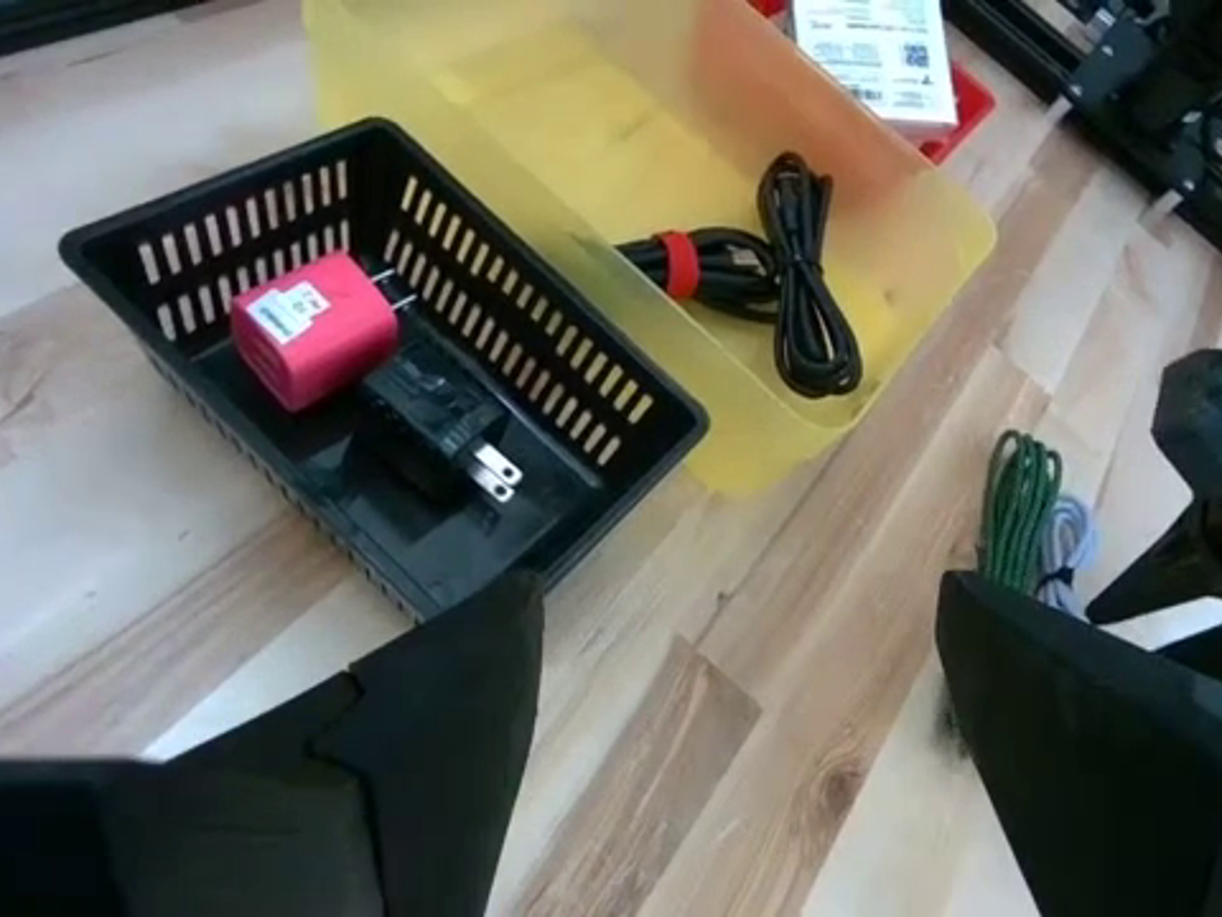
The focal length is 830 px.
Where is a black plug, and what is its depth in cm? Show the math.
Pixel: (431, 419)
Opposite edges: (377, 368), (508, 500)
Span in the image = √((508 - 377)² + (500 - 368)²) = 186 px
Real span ≈ 5.9 cm
Distance from the camera = focal length · real span / span in the image = 830 · 5.9 / 186 = 26.3 cm
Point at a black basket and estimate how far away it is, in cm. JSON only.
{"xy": [352, 194], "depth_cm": 28.3}
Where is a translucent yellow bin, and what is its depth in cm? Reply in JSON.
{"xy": [607, 113], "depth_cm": 41.1}
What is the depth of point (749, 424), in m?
0.284
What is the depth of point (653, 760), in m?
0.264
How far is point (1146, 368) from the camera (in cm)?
50.0
